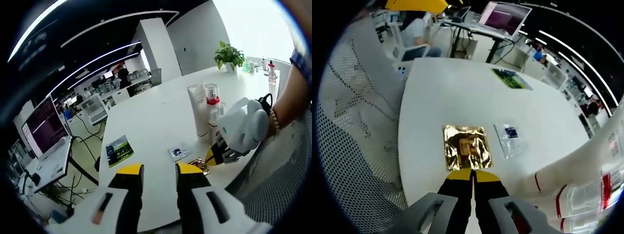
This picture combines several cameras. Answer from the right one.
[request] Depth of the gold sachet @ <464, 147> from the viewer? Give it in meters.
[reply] about 0.140 m
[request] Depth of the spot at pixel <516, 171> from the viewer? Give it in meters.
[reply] about 0.140 m
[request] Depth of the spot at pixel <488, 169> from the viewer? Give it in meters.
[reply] about 0.131 m
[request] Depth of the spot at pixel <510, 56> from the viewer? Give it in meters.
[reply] about 2.777 m
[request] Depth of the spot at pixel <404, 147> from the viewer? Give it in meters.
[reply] about 0.112 m
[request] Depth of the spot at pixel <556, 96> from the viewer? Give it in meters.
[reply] about 0.515 m
